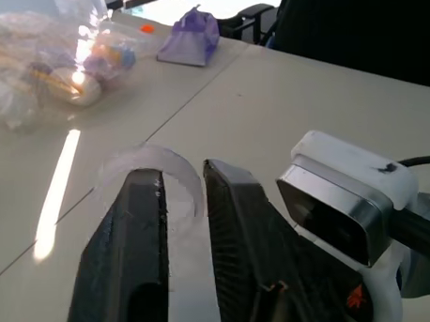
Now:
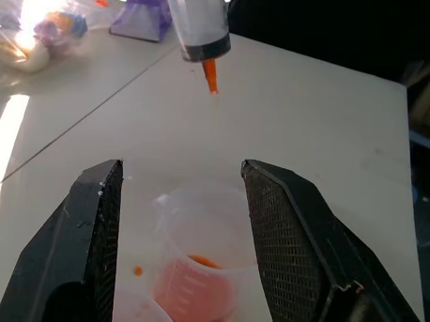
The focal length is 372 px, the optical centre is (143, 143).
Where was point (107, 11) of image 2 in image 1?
[154, 40]
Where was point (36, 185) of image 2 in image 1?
[93, 219]
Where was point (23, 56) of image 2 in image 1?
[77, 93]
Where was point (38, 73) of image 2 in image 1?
[91, 107]
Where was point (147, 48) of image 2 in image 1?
[194, 73]
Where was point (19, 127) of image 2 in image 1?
[76, 162]
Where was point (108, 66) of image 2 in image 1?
[156, 95]
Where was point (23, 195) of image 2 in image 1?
[83, 230]
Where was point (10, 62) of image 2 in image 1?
[66, 98]
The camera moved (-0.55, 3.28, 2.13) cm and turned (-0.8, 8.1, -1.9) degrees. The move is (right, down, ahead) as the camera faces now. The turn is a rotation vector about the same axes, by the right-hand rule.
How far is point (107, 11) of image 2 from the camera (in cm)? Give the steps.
Match in image 1: (154, 40)
Lens distortion: small
Corrected for the turn = (154, 40) rotated by (0.8, -8.1, 1.9) degrees = (105, 33)
Disparity in y = 33 - 11 = 22 px
Pixels from centre = 33 - 143 = -110 px
Depth = (focal length * move down - pixels from centre * move ahead) / disparity = (372 * 3.28 - (-110) * 2.13) / 22 = (1220.16 - (-234.3)) / 22 = 1454.46 / 22 = 66.1 cm
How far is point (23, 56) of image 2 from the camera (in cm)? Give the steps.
Match in image 1: (77, 93)
Lens distortion: small
Corrected for the turn = (77, 93) rotated by (0.8, -8.1, 1.9) degrees = (23, 83)
Disparity in y = 83 - 56 = 27 px
Pixels from centre = 83 - 143 = -60 px
Depth = (focal length * move down - pixels from centre * move ahead) / disparity = (372 * 3.28 - (-60) * 2.13) / 27 = (1220.16 - (-127.8)) / 27 = 1347.96 / 27 = 49.9 cm
